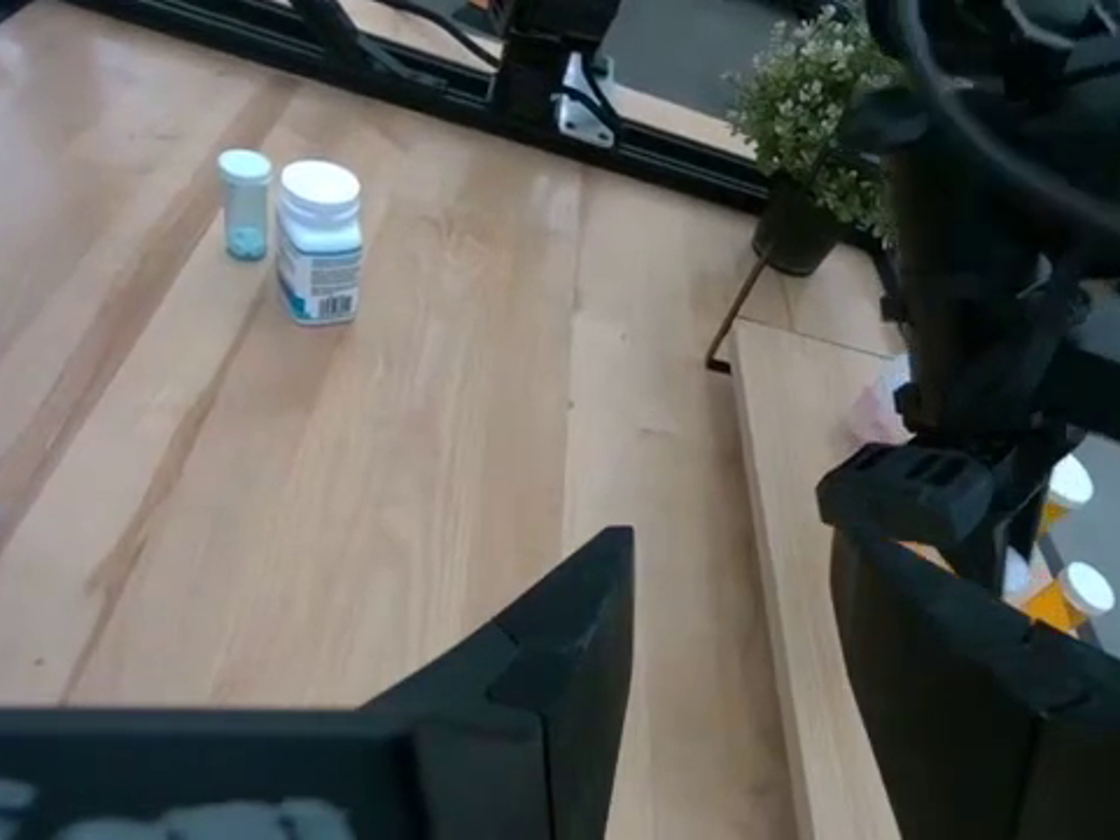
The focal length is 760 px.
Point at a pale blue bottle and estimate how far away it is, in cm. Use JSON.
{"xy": [243, 164], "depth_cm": 42.3}
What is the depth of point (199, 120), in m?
0.53
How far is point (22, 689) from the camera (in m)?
0.28
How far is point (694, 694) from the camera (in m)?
0.37
